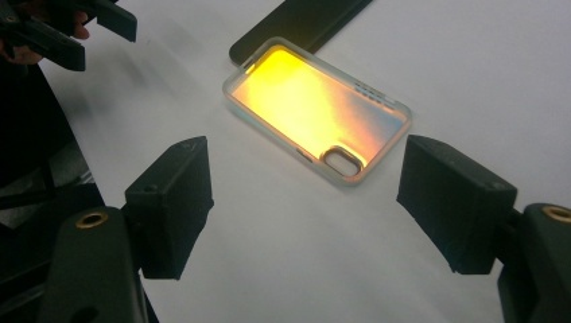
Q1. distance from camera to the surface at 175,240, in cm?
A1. Somewhere near 7.4 centimeters.

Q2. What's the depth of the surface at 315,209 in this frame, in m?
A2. It's roughly 0.199 meters from the lens.

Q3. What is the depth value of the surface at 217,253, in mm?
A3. Approximately 205 millimeters.

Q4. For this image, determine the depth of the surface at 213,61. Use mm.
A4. 308 millimeters, roughly.

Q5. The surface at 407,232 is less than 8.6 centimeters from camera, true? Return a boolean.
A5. False

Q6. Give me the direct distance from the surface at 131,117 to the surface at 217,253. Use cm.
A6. Somewhere around 18.7 centimeters.

